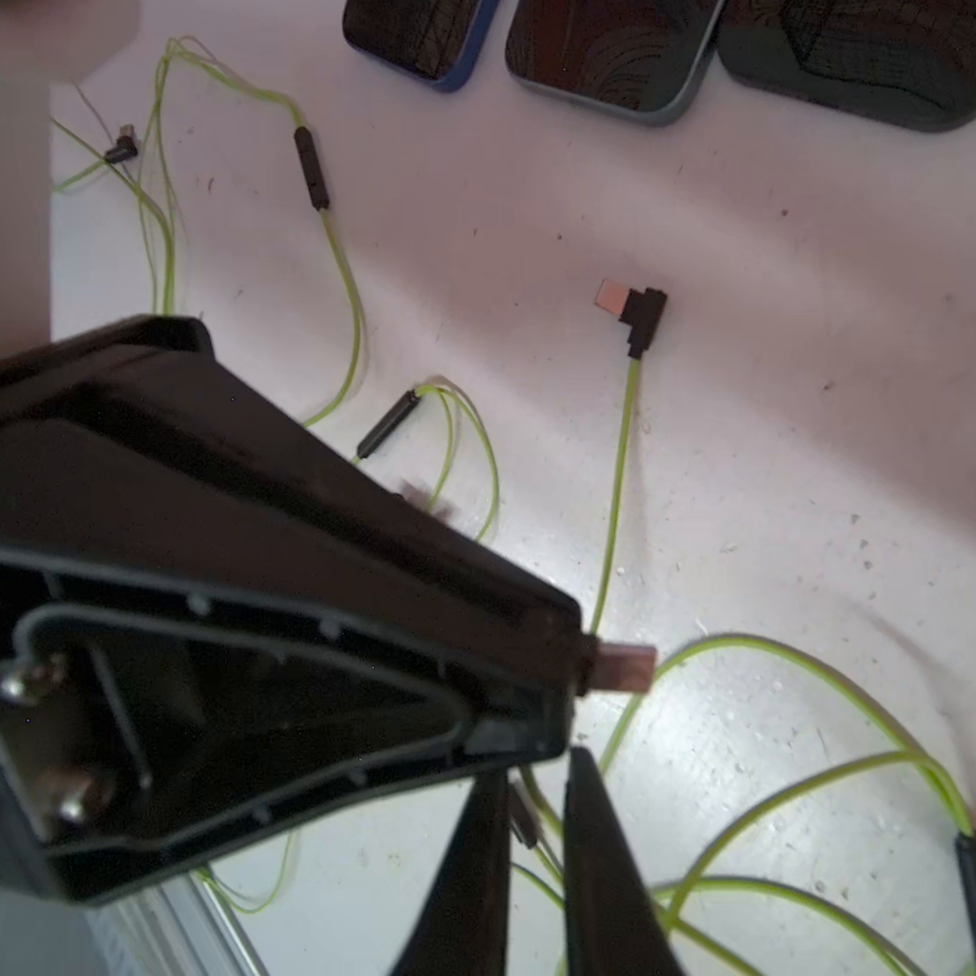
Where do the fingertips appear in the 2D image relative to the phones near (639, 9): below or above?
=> Below.
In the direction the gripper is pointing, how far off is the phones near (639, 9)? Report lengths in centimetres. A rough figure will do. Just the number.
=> 16
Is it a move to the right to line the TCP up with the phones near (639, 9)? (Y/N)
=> Y.
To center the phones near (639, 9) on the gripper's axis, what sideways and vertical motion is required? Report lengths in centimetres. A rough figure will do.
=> 3 right; 12 up
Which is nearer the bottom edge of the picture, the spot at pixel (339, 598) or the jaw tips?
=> The jaw tips.
